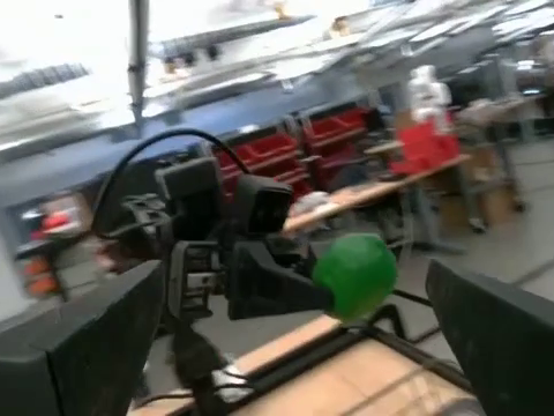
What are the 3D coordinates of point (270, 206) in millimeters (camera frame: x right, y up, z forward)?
(-6, 1, 339)

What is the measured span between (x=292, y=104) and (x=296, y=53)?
2.144ft

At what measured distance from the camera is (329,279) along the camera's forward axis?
0.255 meters

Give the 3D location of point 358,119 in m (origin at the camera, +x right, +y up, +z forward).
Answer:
(1.055, 1.150, 4.928)

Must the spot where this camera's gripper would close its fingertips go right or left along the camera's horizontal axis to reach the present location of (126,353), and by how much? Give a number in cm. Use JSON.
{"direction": "left", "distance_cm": 3.9}

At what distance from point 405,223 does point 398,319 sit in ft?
9.794

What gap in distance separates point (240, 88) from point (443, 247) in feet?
10.730

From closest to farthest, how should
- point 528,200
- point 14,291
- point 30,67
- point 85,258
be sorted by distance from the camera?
point 85,258 → point 30,67 → point 528,200 → point 14,291

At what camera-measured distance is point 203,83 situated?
478.4 centimetres

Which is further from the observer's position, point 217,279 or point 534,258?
point 534,258

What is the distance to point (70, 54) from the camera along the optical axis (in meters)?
3.635

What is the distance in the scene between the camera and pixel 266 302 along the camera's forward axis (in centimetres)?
27.3

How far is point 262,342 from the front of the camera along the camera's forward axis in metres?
2.759

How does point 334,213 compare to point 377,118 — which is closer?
point 334,213

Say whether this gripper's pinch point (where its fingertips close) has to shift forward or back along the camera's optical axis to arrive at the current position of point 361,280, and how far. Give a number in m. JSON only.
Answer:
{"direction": "forward", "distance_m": 0.143}

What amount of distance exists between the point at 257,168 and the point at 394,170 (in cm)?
193.4

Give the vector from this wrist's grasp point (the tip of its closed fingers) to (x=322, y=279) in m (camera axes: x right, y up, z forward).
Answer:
(0.026, -0.030, 0.149)

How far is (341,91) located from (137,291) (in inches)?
215.01

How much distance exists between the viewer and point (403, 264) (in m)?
3.325

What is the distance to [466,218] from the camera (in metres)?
3.540

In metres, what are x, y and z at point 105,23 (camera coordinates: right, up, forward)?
(-1.597, 1.714, 3.386)

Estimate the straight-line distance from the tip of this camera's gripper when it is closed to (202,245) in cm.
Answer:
17.3

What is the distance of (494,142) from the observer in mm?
3578

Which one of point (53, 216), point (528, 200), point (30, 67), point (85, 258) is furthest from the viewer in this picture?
point (528, 200)

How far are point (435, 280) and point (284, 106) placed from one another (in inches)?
207.17

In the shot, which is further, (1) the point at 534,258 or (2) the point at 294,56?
(2) the point at 294,56

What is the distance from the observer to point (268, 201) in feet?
1.104
